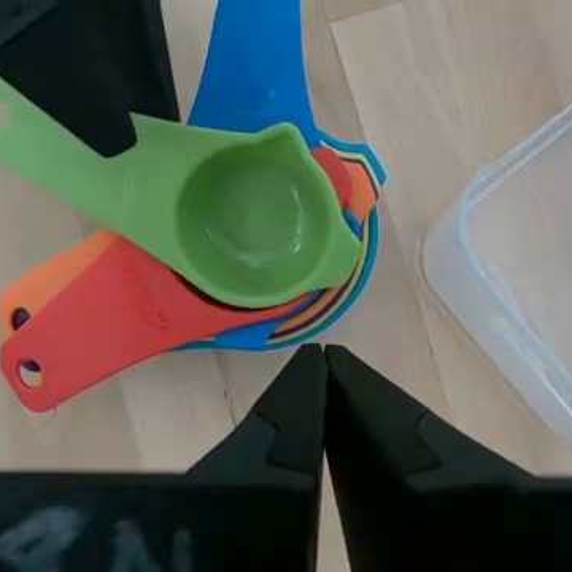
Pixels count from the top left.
Quick check: fingertips to the green cup at [250, 207], along the approach axis, how far? Use a full sentence.
=> The axial distance from the jaws to the green cup at [250, 207] is 4.7cm.
Relative to the gripper, is the green cup at [250, 207] on the left? Reply YES or NO.
=> YES
on the wrist cam picture how far up or down is the green cup at [250, 207] from where the fingers aim
Use a full sentence.
=> In the wrist camera image, the vertical offset of the green cup at [250, 207] from the gripper's pointing line is 2.5cm up.
